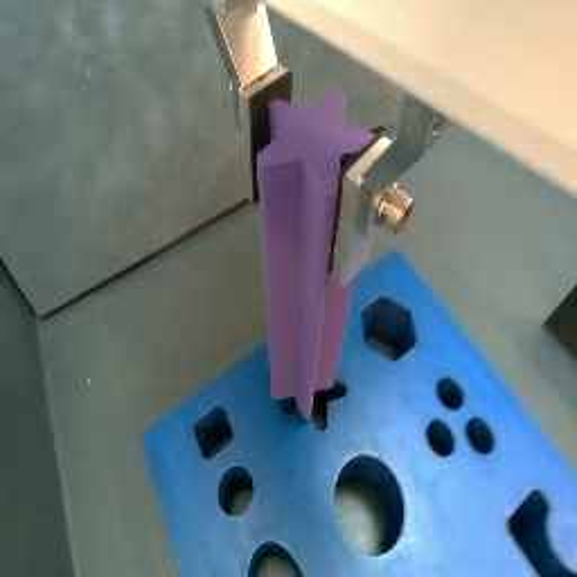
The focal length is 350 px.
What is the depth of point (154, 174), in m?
0.35
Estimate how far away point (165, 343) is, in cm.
32.0
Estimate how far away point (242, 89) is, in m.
0.13
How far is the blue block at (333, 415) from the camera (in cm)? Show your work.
Real span ≈ 24.0 cm
Opposite edges: (167, 415), (528, 415)
Span in the image = 528 - 167 = 361 px
Distance = focal length · real span / span in the image = 350 · 24.0 / 361 = 23.3 cm
